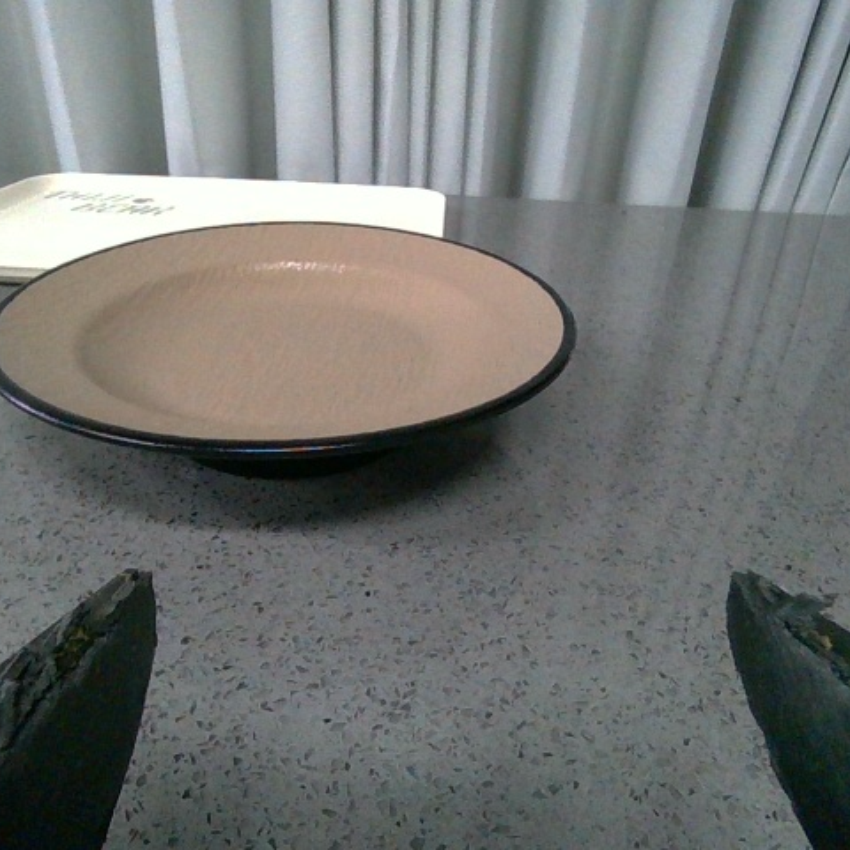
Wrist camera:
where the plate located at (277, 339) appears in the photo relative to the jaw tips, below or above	above
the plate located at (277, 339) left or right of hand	left
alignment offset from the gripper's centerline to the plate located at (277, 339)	left: 5.0 cm, down: 5.4 cm
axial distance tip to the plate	22.3 cm
